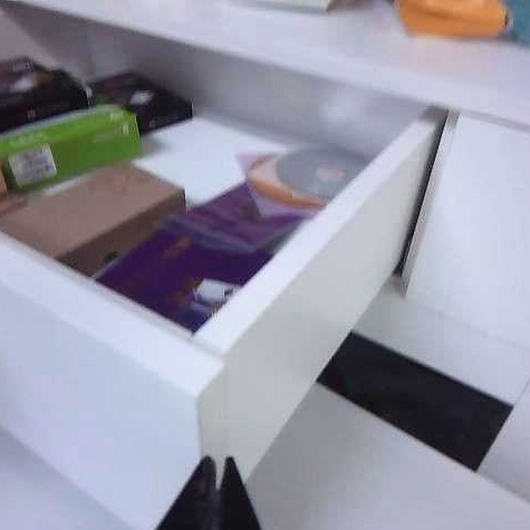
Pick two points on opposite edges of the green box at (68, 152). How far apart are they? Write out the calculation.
Physical size ~ 5.8 cm
Endpoints: (58, 118), (76, 174)
Apparent size = sqrt((76 - 58)**2 + (174 - 118)**2) = 59 px
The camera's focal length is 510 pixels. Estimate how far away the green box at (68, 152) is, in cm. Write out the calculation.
Distance from the camera = focal length * physical size / apparent size = 510 * 5.8 / 59 = 50.1 cm
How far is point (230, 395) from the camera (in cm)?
24.1
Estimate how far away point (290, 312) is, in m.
0.27
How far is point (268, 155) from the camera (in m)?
0.57
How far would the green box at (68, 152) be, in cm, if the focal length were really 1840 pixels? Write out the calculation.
Distance from the camera = focal length * physical size / apparent size = 1840 * 5.8 / 59 = 180.9 cm
